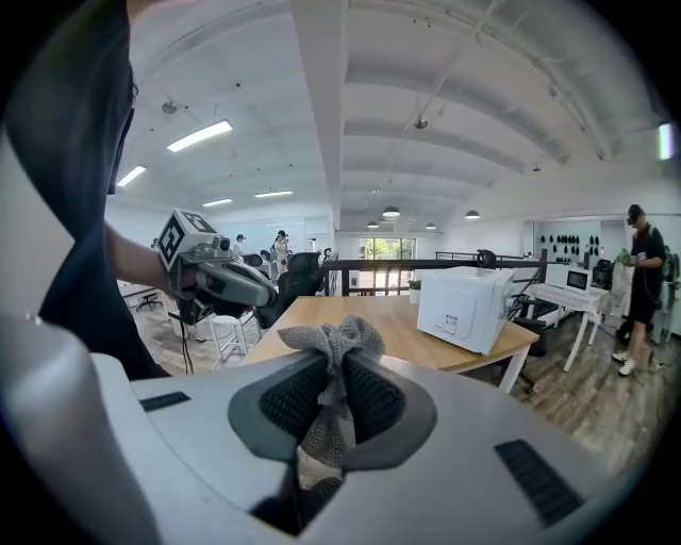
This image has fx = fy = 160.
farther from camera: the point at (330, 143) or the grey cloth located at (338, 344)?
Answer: The point at (330, 143) is deeper.
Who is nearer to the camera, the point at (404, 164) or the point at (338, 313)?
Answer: The point at (338, 313) is in front.
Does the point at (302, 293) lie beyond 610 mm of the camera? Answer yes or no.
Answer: yes
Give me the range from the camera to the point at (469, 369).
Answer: Somewhere near 409 mm.
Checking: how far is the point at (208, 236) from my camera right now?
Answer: About 211 mm.
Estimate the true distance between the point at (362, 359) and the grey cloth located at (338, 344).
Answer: Estimated: 18 mm.
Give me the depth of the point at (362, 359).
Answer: That's 89 mm.
